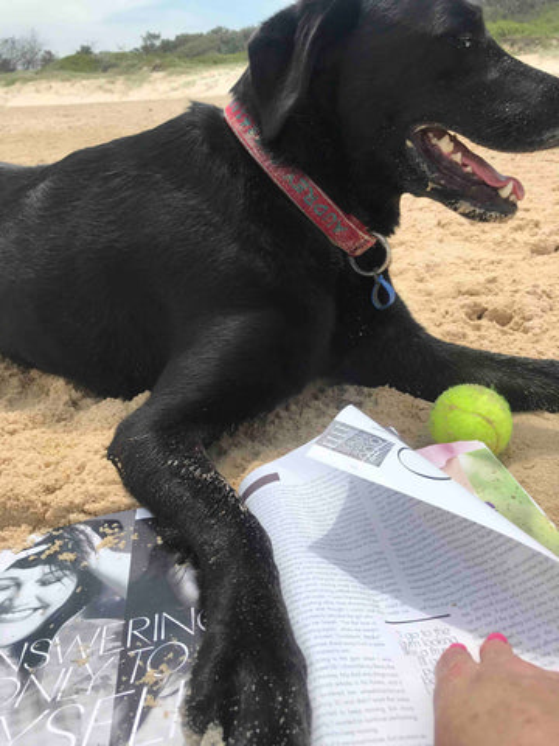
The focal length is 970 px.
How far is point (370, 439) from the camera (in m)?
0.71
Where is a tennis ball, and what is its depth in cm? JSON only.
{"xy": [472, 417], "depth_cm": 79.2}
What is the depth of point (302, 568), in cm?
65.8
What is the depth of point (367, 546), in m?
0.68
